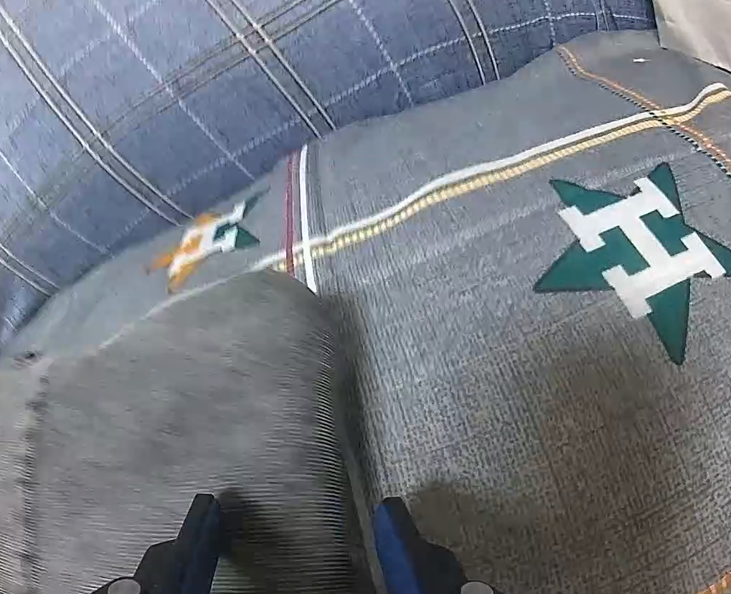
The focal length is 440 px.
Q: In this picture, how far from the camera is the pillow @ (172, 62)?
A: 0.293 m, roughly.
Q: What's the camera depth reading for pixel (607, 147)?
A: Close to 0.206 m.
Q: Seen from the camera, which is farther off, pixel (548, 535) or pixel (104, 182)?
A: Pixel (104, 182) is further away.
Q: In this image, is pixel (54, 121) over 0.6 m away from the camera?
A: no
